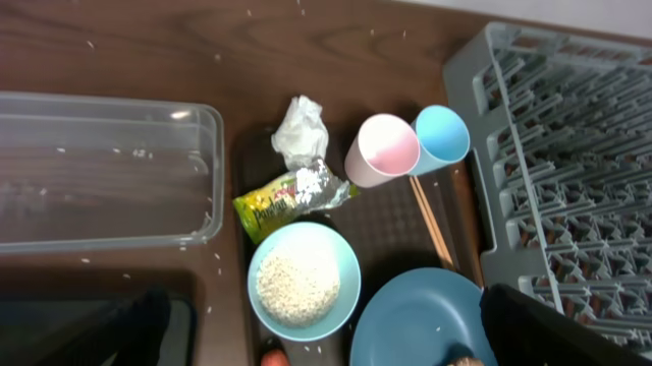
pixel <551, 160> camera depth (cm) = 53.9
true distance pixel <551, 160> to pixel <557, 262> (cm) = 16.6
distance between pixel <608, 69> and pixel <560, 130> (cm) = 16.0
